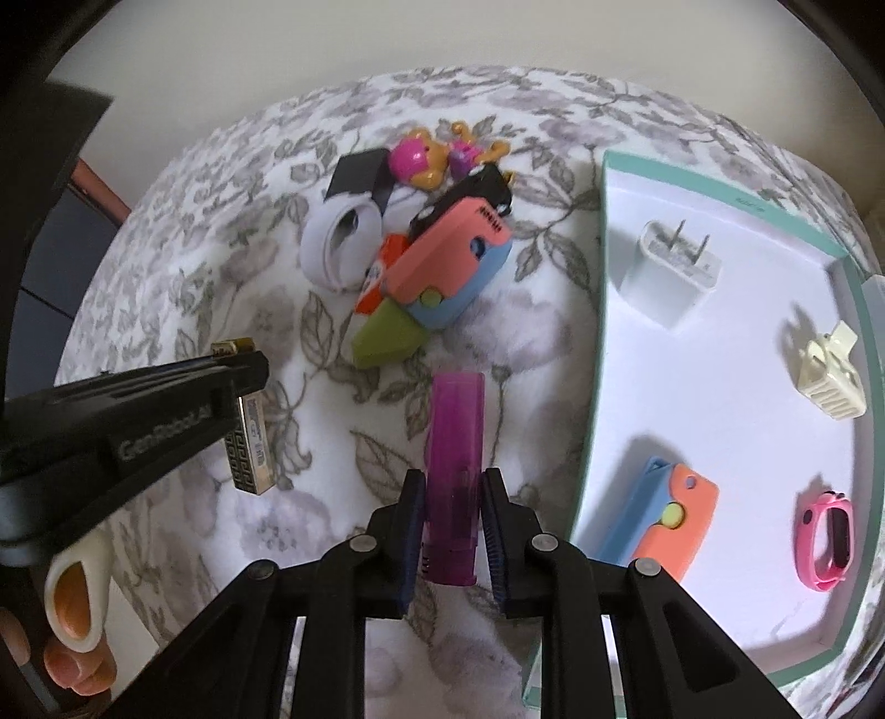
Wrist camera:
- Is the purple case located at (454,459) less than 3 cm in width?
a: No b: Yes
- b: Yes
- Compared with the purple case located at (454,459), which side is the white plug on in the image, left or right?
a: left b: right
- b: right
- Tell me whether the purple case located at (454,459) needs to go down or up in the image to reach the white plug.
a: down b: up
- b: up
